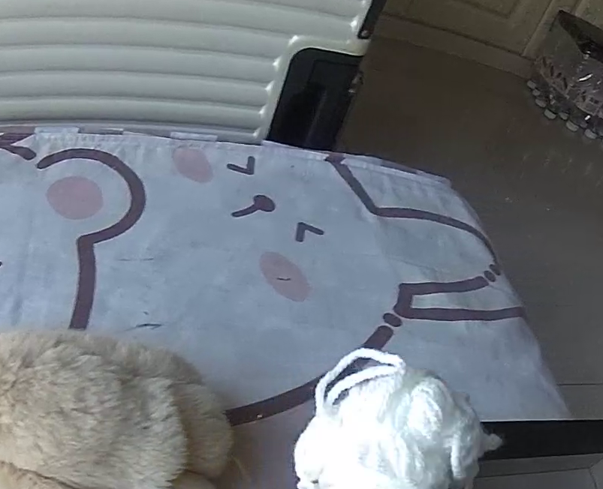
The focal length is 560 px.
> What depth would a depth sensor at the camera report for the sheet located at (197,249)?
Approximately 40.1 centimetres.
> Guess how far the point at (420,358) is from the lens.
Depth: 37.4 centimetres.
> Give me the range from the camera to the point at (281,166).
48.5 centimetres from the camera.
> Estimate, in the real 3D scene, the distance from the sheet located at (197,249) to the yarn ball located at (396,466).
Best guess: 29.6 centimetres.
> Check whether the distance from the camera to the yarn ball located at (396,466) is below 8 centimetres. (Y/N)
N
> What distance is there between the point at (224,439) and the point at (471,56)?
Somewhere around 136.0 centimetres.
